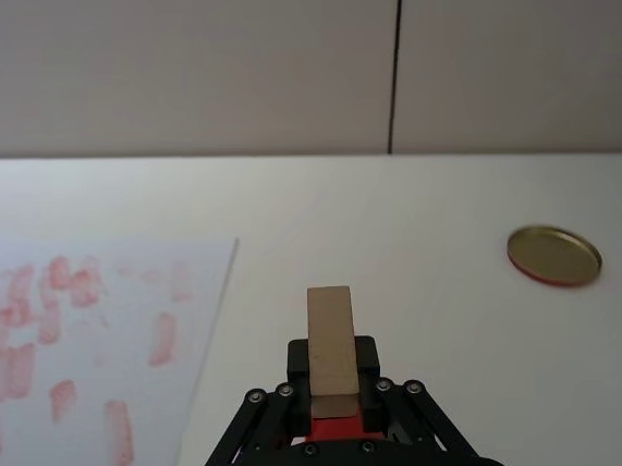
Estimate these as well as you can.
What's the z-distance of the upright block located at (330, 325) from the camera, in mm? The depth is 166 mm.
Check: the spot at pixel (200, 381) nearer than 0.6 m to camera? yes
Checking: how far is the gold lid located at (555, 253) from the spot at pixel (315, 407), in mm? It's about 251 mm.
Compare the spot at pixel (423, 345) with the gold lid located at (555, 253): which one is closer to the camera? The nearer one is the spot at pixel (423, 345).
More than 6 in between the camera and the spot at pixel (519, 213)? yes
